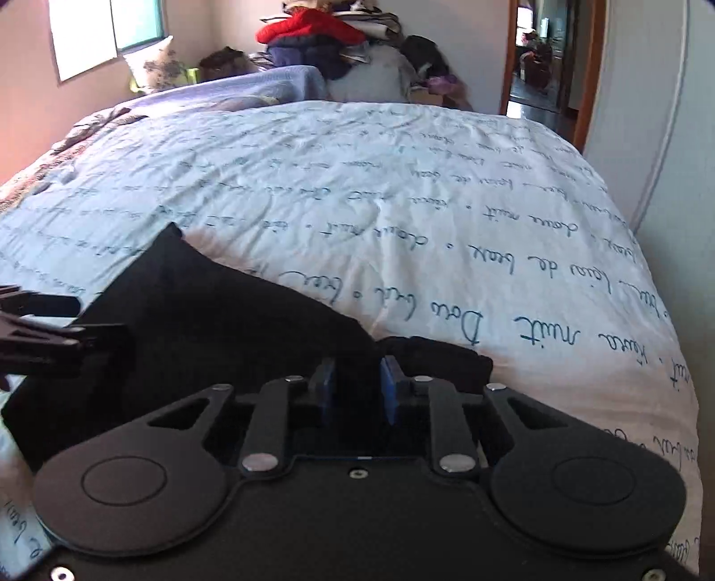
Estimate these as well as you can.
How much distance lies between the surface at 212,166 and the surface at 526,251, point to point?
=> About 41.8cm.
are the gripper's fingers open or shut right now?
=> looks slightly open
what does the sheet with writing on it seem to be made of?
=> soft woven fabric, maybe cotton
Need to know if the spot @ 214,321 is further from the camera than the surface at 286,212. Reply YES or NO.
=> NO
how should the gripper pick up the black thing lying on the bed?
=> pinch a raised fold and lift gently
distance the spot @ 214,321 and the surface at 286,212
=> About 15.5cm, straight-line.
